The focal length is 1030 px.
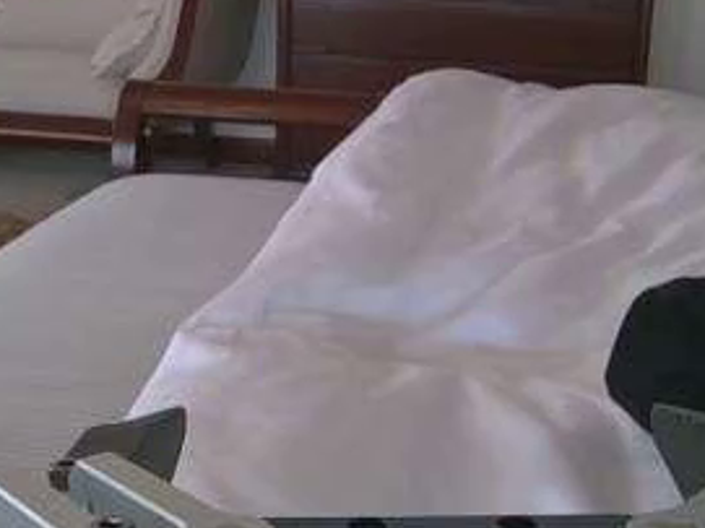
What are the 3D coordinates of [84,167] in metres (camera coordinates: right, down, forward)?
(-0.942, -0.342, 3.611)

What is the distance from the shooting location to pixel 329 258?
2.427 feet

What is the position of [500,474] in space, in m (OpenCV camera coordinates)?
(0.067, 0.094, 0.467)

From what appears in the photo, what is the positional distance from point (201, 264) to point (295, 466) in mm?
869

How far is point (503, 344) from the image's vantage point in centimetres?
68.8

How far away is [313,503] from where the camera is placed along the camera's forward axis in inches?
16.32

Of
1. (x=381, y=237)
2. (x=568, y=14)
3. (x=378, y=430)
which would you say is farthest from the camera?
(x=568, y=14)

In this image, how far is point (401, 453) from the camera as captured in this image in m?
0.473

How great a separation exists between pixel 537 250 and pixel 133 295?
53.5 centimetres

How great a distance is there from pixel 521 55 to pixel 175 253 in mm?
2033

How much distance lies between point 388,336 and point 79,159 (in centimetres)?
326.1

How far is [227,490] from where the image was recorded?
41.3 centimetres

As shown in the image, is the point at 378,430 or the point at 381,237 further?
the point at 381,237

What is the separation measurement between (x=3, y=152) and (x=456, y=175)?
308.3cm

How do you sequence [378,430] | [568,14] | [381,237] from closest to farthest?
[378,430] < [381,237] < [568,14]

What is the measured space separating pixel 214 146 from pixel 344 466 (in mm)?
3402

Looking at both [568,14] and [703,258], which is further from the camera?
[568,14]

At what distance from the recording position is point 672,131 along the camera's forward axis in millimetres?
1241

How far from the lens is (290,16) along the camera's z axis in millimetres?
3201

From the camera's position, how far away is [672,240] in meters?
0.857

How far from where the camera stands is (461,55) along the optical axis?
314.3cm

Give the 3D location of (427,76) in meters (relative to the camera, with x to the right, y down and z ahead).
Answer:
(0.117, -0.291, 1.575)
